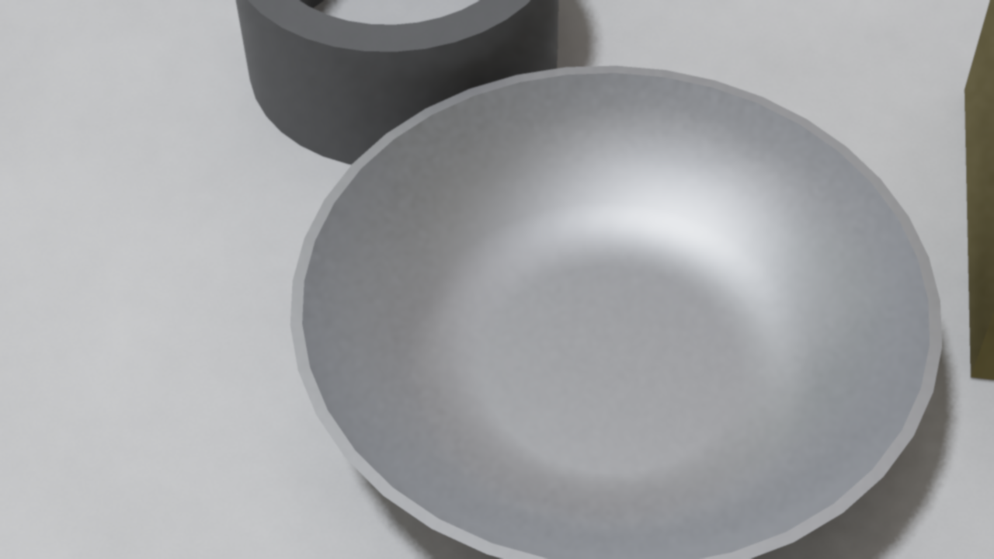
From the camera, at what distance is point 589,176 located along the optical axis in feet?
1.572

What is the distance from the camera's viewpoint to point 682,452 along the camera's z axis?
431mm

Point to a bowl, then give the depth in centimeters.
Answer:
(616, 318), 45.8 centimeters

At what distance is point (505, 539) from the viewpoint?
0.395m

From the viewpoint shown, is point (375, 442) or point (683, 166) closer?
point (375, 442)

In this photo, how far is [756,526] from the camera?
399mm

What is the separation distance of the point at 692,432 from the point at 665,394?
0.044 ft

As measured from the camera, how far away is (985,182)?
1.507ft

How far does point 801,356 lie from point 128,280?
18.9 centimetres

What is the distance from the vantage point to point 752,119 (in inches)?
18.40

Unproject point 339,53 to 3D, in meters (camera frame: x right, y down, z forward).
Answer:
(-0.044, -0.063, 0.466)

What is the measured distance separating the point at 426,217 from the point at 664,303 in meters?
0.070

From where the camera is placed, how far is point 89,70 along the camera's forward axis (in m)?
0.529

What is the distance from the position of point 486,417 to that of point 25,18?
0.725ft

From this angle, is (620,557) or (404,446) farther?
(404,446)

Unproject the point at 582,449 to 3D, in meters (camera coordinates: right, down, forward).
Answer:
(0.022, 0.044, 0.432)

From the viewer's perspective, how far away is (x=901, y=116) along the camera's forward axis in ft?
1.677

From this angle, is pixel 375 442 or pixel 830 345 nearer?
pixel 375 442
